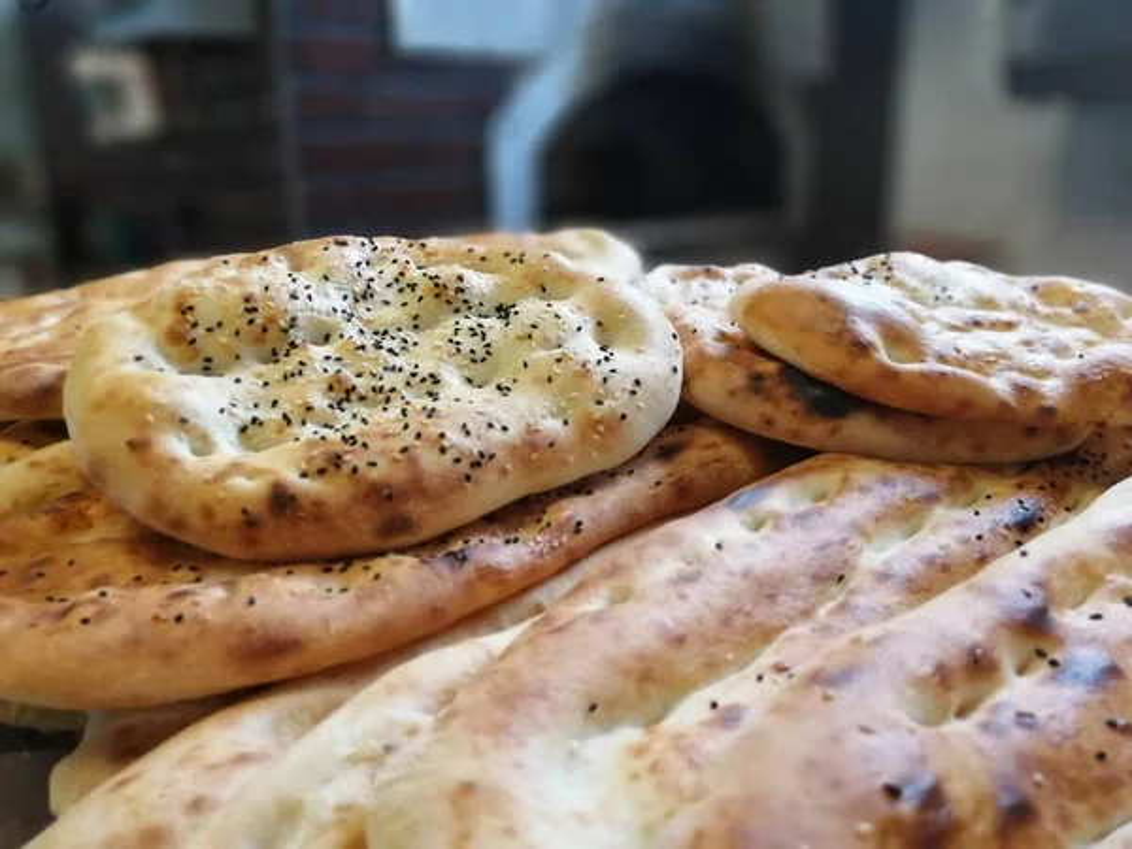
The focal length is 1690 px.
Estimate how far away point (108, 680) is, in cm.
55.3
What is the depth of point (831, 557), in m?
0.594
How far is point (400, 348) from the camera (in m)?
0.667
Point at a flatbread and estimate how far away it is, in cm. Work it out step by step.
Pixel: (365, 391)
Endpoints: (70, 425), (676, 357)
Span in the image = sqrt((676 - 70)^2 + (425 - 357)^2) = 610 px
True span ≈ 23.0 cm
Depth = focal length * true span / span in the image = 1690 * 23.0 / 610 = 63.7 cm
